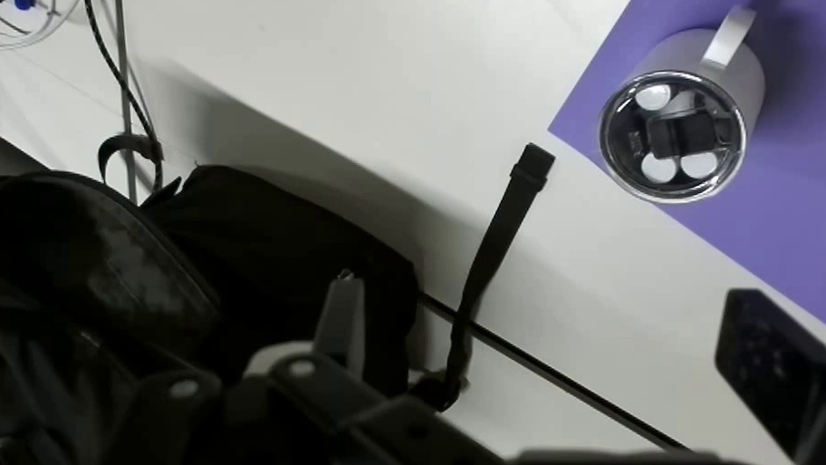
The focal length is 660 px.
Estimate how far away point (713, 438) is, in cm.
62.0
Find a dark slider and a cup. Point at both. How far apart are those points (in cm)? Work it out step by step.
Dark slider: pixel (681, 133), depth ≈ 39.5 cm
Cup: pixel (729, 62), depth ≈ 37.7 cm
Offset across the image ≈ 4.3 cm
Depth offset = 39.5 - 37.7 = 1.8 cm
Total distance = √(offset across the image² + depth offset²) = √(4.3² + 1.8²) = 4.7 cm
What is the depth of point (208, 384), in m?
0.109
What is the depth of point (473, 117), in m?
0.578
